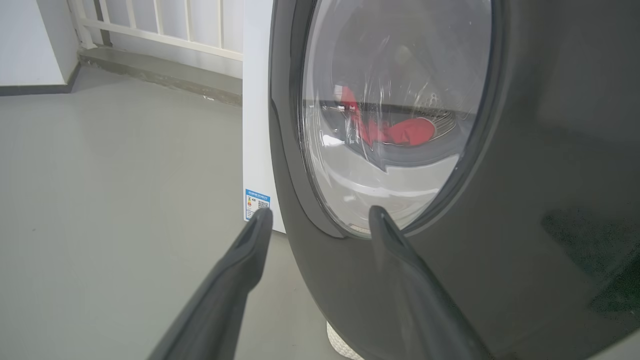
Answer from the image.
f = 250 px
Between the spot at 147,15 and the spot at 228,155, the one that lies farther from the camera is the spot at 147,15.
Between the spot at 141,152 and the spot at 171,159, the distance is 9 cm.
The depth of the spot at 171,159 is 76 cm.
